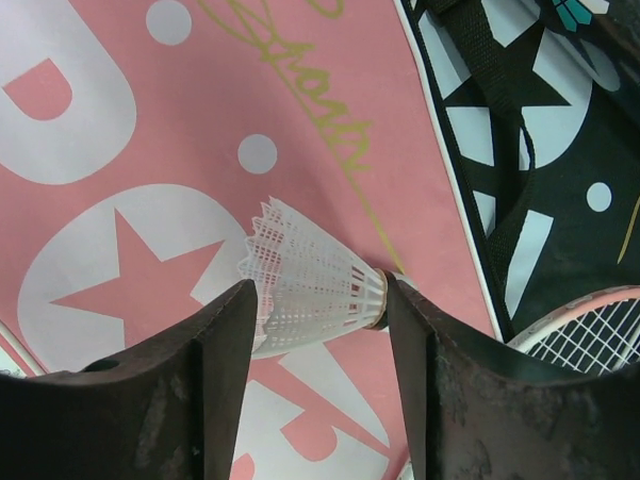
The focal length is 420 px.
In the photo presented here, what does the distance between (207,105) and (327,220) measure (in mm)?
74

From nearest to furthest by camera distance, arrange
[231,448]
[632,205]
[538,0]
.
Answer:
1. [231,448]
2. [538,0]
3. [632,205]

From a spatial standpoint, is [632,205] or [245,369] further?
[632,205]

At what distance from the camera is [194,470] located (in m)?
0.085

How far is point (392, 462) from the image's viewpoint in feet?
0.663

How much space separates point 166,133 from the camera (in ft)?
0.599

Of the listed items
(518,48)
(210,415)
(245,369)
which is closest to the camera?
(210,415)

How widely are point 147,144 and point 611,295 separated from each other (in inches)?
9.11

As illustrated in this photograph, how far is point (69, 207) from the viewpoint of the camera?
0.588ft

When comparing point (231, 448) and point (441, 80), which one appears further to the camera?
point (441, 80)

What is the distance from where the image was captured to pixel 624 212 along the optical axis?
0.749 feet

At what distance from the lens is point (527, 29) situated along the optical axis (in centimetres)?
20.7

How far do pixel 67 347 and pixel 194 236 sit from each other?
0.242 ft

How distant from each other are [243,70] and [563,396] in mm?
177

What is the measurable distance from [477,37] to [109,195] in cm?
18.5

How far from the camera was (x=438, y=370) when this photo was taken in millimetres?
87

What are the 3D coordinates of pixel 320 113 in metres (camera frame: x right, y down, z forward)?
(0.000, -0.057, 0.187)

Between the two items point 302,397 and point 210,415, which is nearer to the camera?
point 210,415

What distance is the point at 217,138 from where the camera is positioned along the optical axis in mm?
185

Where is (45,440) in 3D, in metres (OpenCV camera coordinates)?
(-0.030, 0.022, 0.046)

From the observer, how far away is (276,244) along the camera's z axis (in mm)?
171

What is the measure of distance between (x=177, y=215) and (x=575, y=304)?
0.640ft

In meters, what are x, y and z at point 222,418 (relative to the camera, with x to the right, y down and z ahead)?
(-0.025, 0.045, 0.105)
